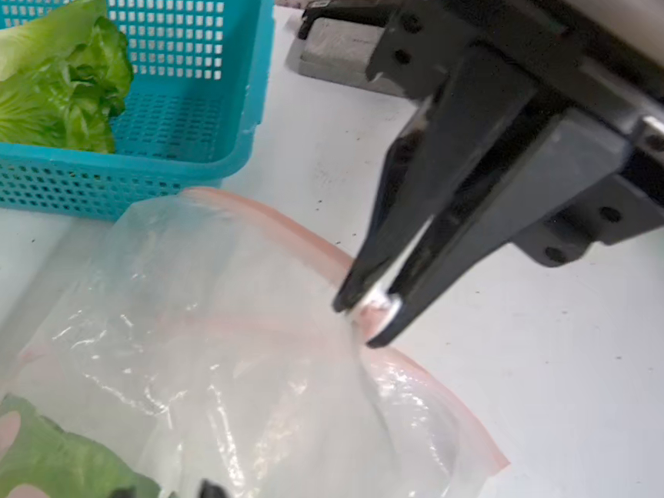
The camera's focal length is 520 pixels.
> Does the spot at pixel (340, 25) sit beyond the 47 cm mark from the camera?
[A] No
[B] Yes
B
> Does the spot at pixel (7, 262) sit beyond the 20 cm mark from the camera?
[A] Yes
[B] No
A
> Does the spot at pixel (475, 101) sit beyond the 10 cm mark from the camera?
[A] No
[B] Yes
B
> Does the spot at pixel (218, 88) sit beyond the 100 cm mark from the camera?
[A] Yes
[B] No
B
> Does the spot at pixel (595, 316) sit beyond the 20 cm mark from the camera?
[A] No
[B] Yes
B
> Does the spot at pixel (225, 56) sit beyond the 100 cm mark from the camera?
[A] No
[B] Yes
A
